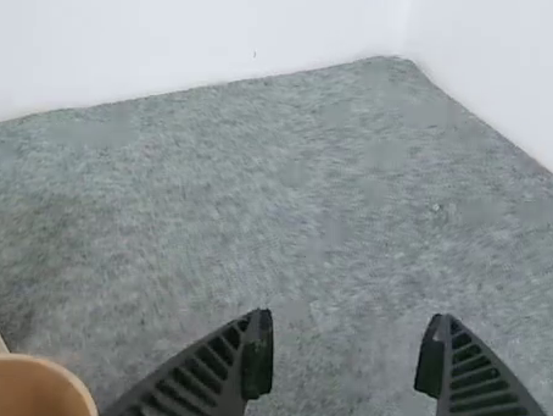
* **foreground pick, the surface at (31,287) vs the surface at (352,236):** surface at (31,287)
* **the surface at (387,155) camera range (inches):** 20.2
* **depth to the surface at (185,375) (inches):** 4.0
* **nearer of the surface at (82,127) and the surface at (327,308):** surface at (327,308)
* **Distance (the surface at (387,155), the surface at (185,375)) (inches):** 17.2
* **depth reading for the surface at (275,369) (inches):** 13.1
